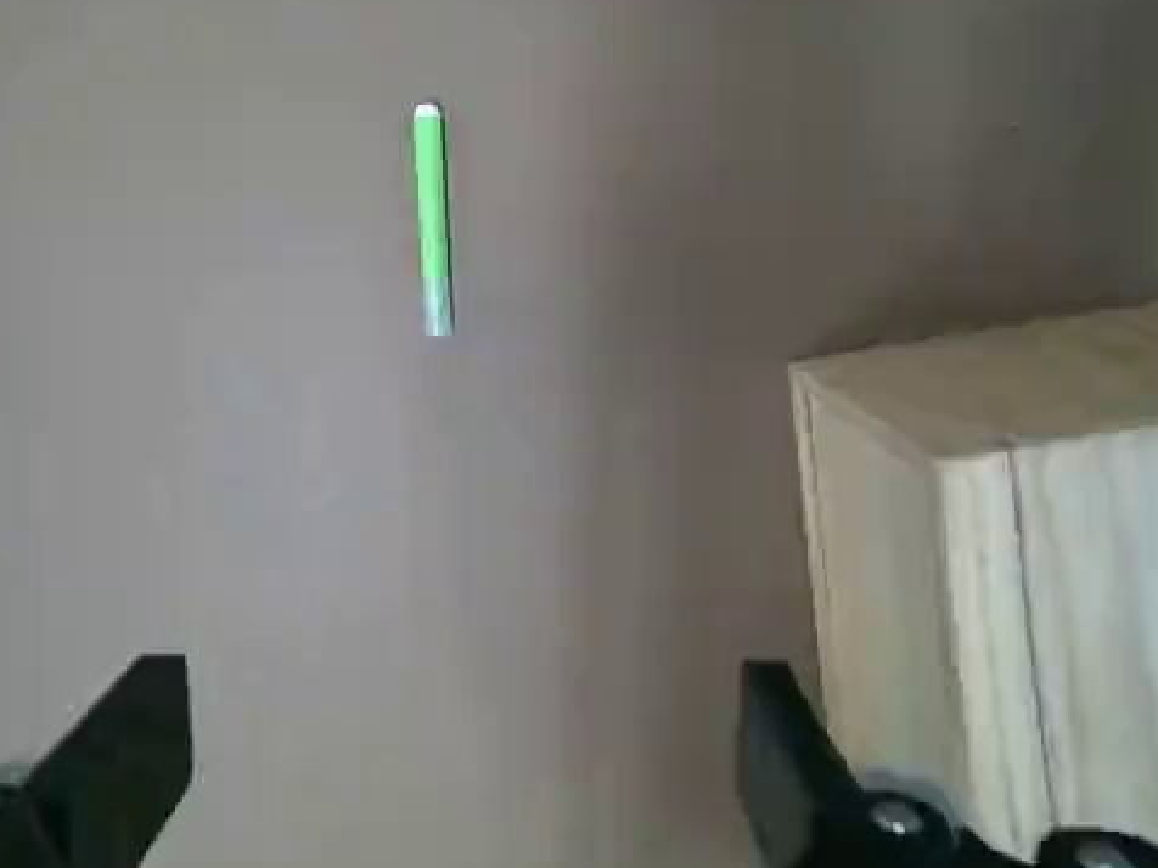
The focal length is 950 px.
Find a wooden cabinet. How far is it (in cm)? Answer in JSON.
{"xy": [1064, 550], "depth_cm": 37.2}
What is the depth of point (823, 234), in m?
0.56
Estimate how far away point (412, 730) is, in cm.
61.5
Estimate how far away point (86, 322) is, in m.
0.56
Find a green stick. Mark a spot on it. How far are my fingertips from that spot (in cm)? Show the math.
Where the fingertips would meet: pixel (470, 674), depth ≈ 15.6 cm
Green stick: pixel (431, 220), depth ≈ 55.5 cm
Ahead = object depth - fingertip depth = 55.5 - 15.6 = 39.9 cm
Right of the fingertips ≈ -4.3 cm
Down from the fingertips ≈ -13.8 cm
Straight-line distance = sqrt(ahead^2 + right^2 + down^2) = sqrt(39.9^2 + (-4.3)^2 + (-13.8)^2) = 42.4 cm
